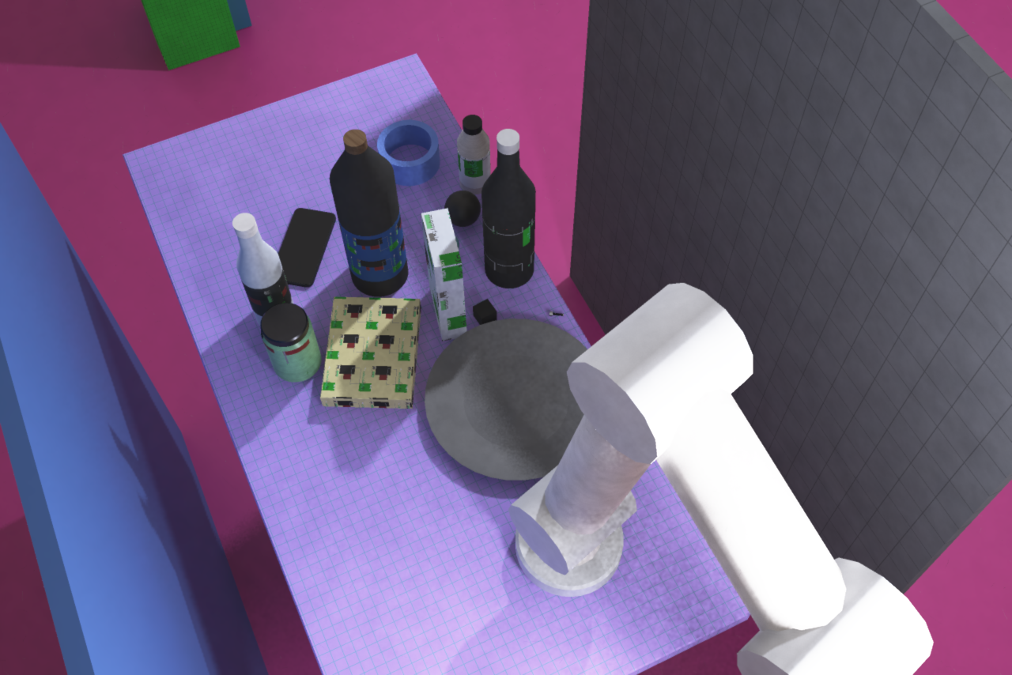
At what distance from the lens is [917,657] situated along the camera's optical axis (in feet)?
2.96

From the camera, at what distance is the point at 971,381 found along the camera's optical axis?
140.7cm

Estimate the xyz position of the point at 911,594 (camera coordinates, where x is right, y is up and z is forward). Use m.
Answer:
(0.873, -0.554, 2.403)

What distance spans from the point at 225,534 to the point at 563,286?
39.82 inches

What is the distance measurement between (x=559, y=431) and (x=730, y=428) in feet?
2.18

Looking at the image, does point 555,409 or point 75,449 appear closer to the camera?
point 75,449

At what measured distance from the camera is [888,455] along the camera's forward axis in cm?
167.4

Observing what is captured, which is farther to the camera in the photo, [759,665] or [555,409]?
[555,409]

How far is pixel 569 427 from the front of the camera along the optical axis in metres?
1.57

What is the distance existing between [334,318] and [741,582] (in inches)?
34.63

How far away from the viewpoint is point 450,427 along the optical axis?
5.137 ft

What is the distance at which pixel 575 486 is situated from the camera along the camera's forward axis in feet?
3.89

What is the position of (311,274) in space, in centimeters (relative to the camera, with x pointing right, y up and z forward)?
(-29.6, 9.6, 170.5)

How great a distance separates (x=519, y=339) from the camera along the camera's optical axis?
164.0 cm

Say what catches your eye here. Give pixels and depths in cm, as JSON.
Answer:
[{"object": "block", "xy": [485, 312], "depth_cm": 164.7}, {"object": "bottle", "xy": [508, 217], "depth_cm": 154.6}]

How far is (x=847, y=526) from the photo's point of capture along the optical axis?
189.7 cm

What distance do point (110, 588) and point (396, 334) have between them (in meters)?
0.62

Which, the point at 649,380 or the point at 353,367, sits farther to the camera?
the point at 353,367
